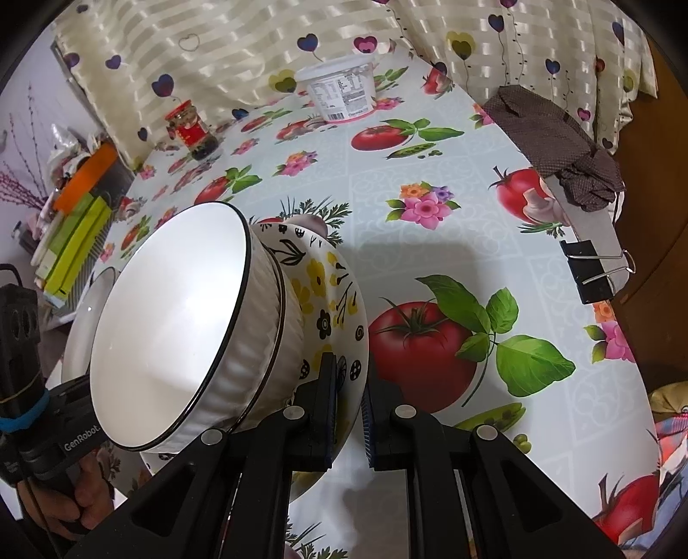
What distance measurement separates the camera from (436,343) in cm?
14.1

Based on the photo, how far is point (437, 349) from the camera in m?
0.140

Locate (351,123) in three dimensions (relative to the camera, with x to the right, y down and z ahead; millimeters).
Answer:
(11, -236, 316)

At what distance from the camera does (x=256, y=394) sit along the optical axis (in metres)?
0.089

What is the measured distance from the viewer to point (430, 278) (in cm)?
16.3

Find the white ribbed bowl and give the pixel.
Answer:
[172,326]

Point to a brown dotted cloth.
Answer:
(554,142)

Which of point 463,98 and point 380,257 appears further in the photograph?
point 463,98

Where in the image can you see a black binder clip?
(589, 271)

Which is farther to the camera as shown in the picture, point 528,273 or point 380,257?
point 380,257

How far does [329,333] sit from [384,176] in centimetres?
17.1

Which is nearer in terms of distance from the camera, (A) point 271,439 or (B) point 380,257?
(A) point 271,439

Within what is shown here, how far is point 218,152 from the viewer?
431 mm

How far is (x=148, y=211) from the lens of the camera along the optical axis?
1.388 feet

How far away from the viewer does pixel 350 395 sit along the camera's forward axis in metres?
0.097

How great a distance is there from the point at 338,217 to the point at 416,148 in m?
0.121

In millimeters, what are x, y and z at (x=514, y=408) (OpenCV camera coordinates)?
(90, 61, 108)

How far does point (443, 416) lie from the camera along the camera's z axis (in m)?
0.120

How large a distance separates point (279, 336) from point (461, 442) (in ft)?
0.244

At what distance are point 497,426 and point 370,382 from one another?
79 mm
